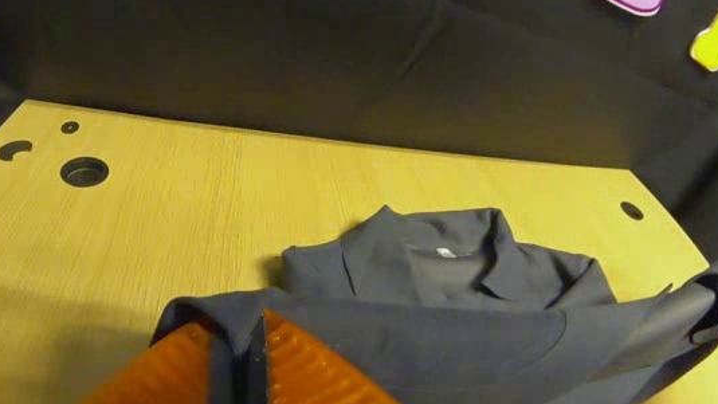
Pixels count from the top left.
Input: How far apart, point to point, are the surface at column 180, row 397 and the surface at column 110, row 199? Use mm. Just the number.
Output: 358
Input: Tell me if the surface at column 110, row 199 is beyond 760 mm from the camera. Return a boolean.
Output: False
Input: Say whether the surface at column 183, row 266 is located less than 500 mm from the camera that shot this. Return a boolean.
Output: True
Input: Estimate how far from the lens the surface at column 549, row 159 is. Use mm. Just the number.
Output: 682
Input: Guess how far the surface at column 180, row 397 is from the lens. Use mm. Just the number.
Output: 92
